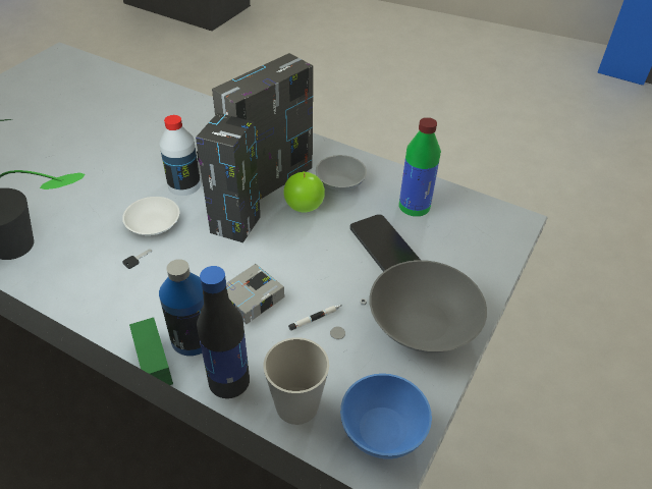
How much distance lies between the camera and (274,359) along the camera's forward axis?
0.847m

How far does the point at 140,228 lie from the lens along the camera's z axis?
44.46 inches

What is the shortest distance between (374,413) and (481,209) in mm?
492

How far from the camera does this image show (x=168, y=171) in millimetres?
1166

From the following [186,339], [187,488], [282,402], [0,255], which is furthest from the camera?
[0,255]

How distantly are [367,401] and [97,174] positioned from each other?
2.358ft

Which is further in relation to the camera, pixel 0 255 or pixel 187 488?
pixel 0 255

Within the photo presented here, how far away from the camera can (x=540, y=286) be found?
2.002m

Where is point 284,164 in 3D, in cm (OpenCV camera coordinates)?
(-7.9, -15.2, 119.6)

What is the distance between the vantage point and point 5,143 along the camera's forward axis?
1305 mm

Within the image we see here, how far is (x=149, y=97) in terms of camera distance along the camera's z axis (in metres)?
1.438

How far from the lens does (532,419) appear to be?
167.1 cm

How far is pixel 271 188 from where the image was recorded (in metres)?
1.206

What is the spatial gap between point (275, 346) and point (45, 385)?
0.978ft

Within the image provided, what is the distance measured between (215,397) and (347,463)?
210 millimetres

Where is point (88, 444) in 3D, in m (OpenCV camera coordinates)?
(-0.263, 0.221, 0.693)

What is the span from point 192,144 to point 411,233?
431 millimetres

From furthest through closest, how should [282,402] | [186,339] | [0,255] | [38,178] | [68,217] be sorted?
[38,178], [68,217], [0,255], [186,339], [282,402]

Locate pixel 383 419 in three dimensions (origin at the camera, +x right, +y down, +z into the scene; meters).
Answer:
(0.080, 0.243, 0.874)

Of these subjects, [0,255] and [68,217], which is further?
[68,217]

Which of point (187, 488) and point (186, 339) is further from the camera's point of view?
point (186, 339)

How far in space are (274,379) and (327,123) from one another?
187.9 cm

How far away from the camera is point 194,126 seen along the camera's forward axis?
1.361 m
